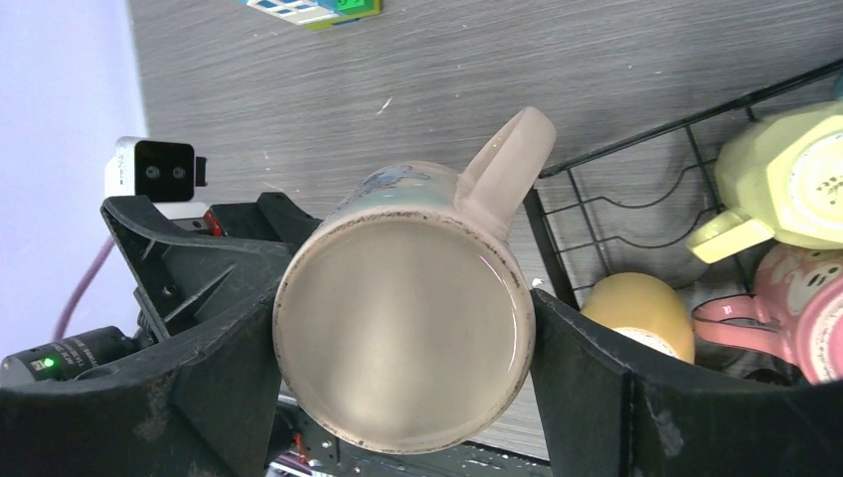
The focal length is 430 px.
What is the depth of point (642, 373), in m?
0.075
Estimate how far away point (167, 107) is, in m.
0.624
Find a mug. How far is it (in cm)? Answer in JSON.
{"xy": [405, 320], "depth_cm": 11.6}
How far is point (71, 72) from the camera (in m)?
0.629
